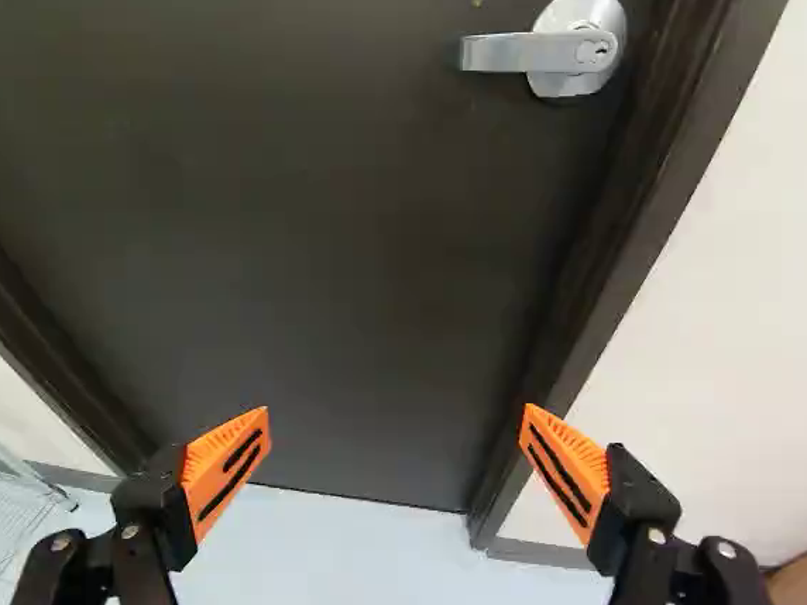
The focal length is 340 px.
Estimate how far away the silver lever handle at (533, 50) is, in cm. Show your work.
Actual size ≈ 12.3 cm
Edges: (460, 50), (617, 50)
Size in pixels = 617 - 460 = 157 px
Distance = focal length · actual size / size in pixels = 340 · 12.3 / 157 = 26.6 cm
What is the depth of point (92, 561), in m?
0.102
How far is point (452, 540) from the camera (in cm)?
94.1
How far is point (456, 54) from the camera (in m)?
0.331
